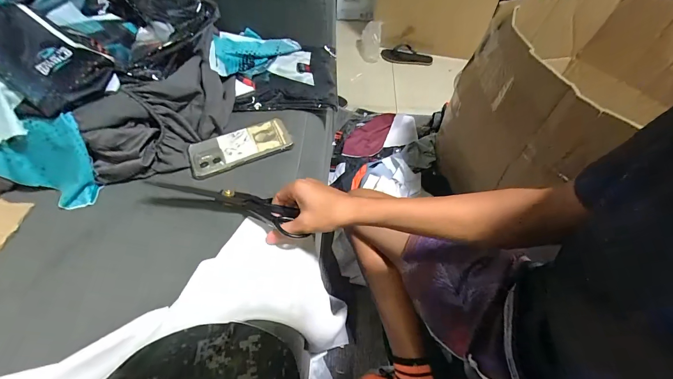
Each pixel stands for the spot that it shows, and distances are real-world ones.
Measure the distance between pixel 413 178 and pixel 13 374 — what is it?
34.81 inches

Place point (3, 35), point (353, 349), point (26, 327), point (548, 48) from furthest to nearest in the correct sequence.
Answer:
point (548, 48)
point (353, 349)
point (3, 35)
point (26, 327)

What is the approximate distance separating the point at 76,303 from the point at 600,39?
1.248m

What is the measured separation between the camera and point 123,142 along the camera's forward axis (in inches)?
17.32

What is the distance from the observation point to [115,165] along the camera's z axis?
0.452 meters

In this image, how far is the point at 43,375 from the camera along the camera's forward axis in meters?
0.313

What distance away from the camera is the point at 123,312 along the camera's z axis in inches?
13.48

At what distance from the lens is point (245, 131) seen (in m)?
0.524

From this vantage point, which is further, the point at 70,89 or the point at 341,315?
the point at 341,315

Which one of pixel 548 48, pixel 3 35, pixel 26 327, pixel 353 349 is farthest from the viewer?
pixel 548 48

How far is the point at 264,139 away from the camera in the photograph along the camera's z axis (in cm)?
51.4

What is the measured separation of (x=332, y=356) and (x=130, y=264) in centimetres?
48.8

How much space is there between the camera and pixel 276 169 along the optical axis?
1.663ft

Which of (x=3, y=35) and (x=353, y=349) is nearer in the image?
(x=3, y=35)

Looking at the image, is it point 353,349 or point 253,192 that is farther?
point 353,349

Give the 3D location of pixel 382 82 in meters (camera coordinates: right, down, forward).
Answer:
(0.217, -0.508, 1.415)

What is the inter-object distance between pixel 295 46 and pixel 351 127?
468mm

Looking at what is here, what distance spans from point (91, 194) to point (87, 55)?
201 mm

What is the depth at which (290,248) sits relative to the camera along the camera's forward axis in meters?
0.413

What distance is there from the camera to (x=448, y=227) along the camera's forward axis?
0.370m

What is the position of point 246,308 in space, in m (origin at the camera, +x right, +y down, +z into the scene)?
(-0.105, 0.138, 0.348)

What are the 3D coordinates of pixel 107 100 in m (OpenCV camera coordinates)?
(-0.335, -0.131, 0.436)

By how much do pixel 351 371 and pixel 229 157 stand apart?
52.7 cm
